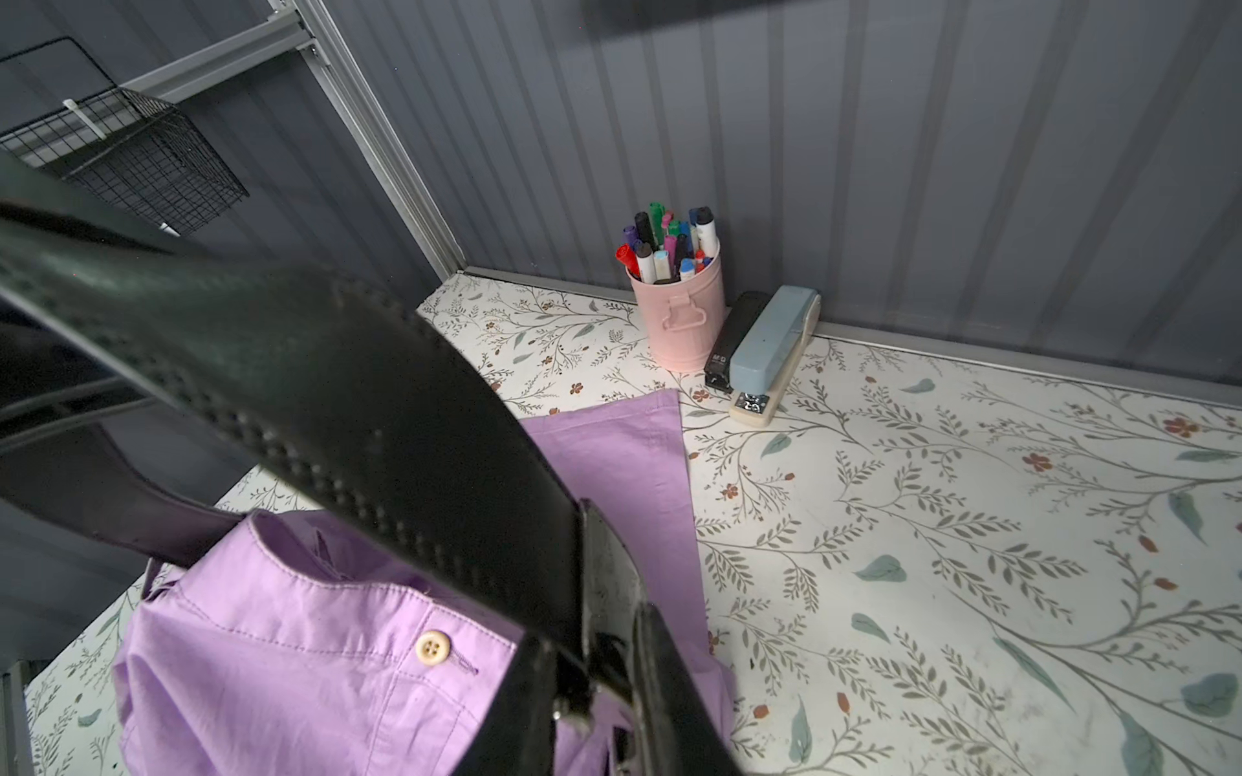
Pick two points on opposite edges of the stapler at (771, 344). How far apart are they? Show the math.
Real size ≈ 14.1 cm
Edges: (736, 418), (800, 287)
Size in pixels = √((800 - 736)² + (418 - 287)²) = 146 px
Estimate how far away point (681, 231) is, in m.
0.406
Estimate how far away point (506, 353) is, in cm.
59.7
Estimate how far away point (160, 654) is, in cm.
19.6
